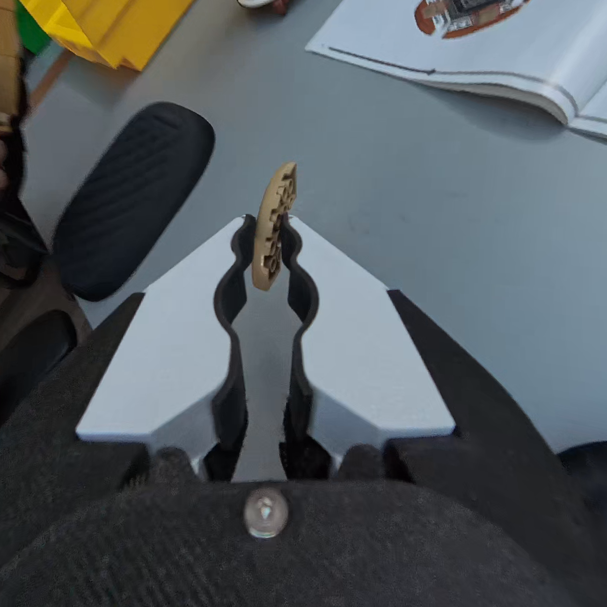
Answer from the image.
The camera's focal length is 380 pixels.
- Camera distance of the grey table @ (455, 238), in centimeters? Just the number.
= 19.0
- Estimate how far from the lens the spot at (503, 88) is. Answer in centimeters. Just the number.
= 18.1
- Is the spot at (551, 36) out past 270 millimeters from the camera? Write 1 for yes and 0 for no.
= 0
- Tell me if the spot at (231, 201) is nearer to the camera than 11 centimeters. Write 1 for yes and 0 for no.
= 0
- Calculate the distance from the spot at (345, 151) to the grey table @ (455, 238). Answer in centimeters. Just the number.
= 9.1
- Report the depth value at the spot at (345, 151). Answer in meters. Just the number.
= 0.231
